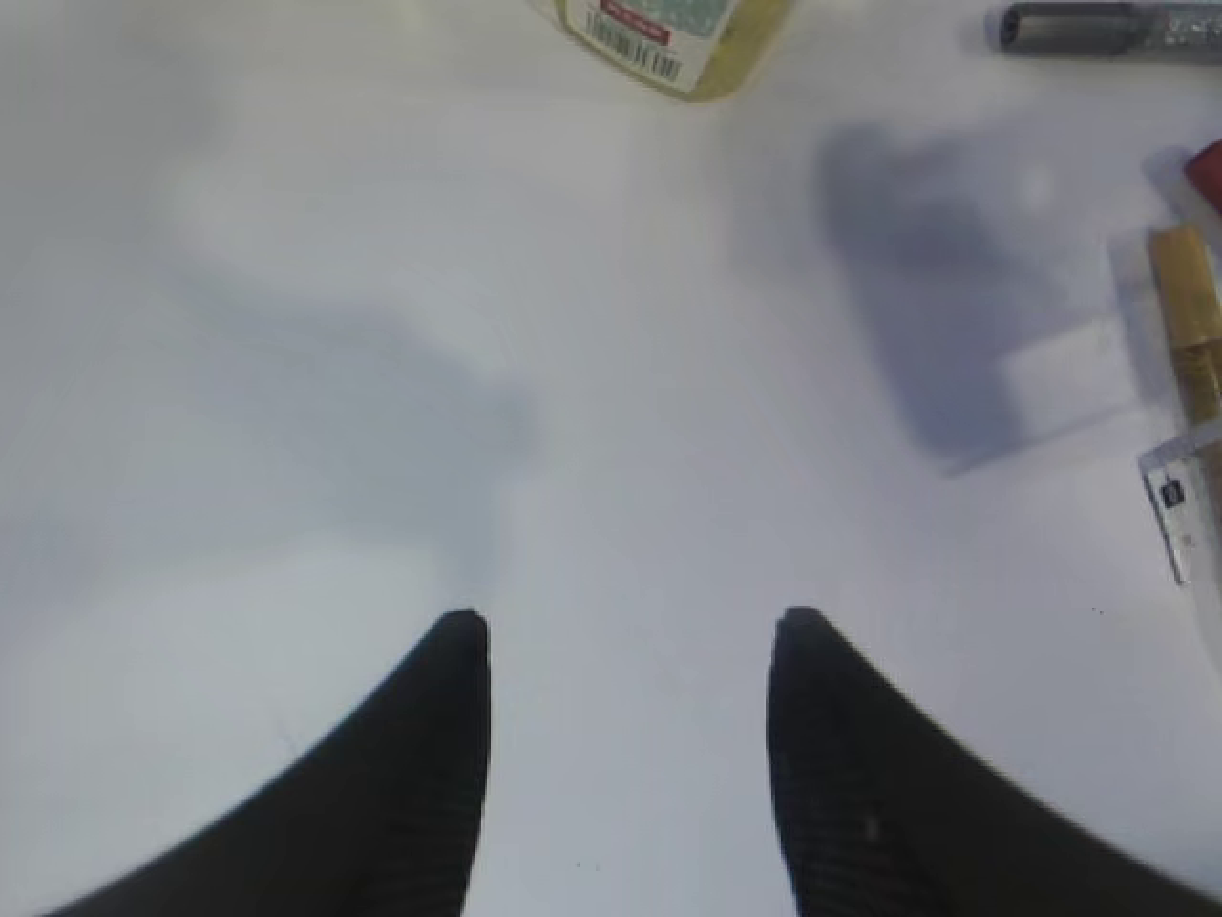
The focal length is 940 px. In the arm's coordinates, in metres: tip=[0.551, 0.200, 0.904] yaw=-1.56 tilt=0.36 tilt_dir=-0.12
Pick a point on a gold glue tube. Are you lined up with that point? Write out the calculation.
Gold glue tube: at (1188, 304)
Spot straight below the gripper: (595, 539)
Error right in the picture: about 0.160 m
Error up in the picture: about 0.065 m
Picture right, in the arm's axes = (cos(yaw), sin(yaw)) = (cos(-1.56), sin(-1.56)) = (0.011, -1.000)
Picture up, in the arm's axes = (-sin(yaw), cos(yaw)) = (1.000, 0.011)
Move = error right * picture right + error up * picture up = 0.160 * (0.011, -1.000) + 0.065 * (1.000, 0.011) = (0.067, -0.159) m
New position = tip + move = (0.551, 0.200) + (0.067, -0.159) = (0.618, 0.041) m
Distance to move = sqrt(0.067^2 + (-0.159)^2) = 0.173 m
Lined up (within 0.02 m)? 0.173 >= 0.02, so no
